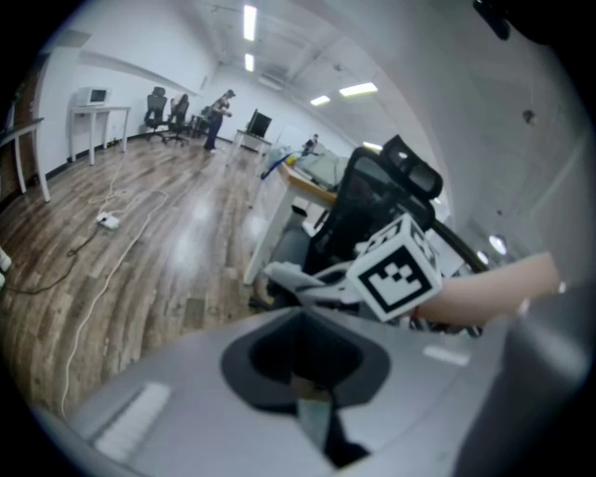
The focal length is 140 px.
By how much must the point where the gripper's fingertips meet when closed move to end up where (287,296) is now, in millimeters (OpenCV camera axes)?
(-44, 133, 325)

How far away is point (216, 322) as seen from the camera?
609 mm

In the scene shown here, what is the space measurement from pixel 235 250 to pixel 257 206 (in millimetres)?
894

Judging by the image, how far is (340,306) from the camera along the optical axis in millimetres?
168

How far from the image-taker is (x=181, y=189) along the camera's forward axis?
125.1 centimetres

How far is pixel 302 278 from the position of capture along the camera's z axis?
0.705 feet

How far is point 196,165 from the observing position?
73.10 inches

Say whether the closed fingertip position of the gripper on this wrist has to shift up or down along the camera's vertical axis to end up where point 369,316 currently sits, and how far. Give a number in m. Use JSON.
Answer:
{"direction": "down", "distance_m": 0.028}

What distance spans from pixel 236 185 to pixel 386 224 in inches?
81.64

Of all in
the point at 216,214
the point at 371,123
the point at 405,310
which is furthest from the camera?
the point at 371,123

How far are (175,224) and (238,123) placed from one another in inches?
204.78

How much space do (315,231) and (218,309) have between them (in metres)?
1.42

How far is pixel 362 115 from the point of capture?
331.0cm

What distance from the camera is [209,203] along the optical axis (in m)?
1.33

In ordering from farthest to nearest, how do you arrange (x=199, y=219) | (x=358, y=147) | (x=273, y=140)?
(x=273, y=140)
(x=199, y=219)
(x=358, y=147)

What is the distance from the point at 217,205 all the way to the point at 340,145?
578.1 cm

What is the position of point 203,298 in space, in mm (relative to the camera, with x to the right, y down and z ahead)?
(-535, 333, 665)

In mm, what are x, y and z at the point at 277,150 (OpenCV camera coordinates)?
(-114, -480, 670)

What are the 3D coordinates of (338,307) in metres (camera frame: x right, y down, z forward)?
(0.053, 0.090, 0.169)

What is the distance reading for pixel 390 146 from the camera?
0.45 m

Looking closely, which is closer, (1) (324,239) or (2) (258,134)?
(1) (324,239)

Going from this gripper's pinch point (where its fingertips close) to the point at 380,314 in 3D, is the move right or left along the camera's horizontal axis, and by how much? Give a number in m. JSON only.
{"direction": "right", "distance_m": 0.072}

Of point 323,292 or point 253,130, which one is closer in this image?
point 323,292

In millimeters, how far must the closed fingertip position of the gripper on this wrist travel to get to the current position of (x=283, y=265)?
115

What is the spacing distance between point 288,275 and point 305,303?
0.169 feet

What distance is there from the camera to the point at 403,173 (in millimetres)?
497
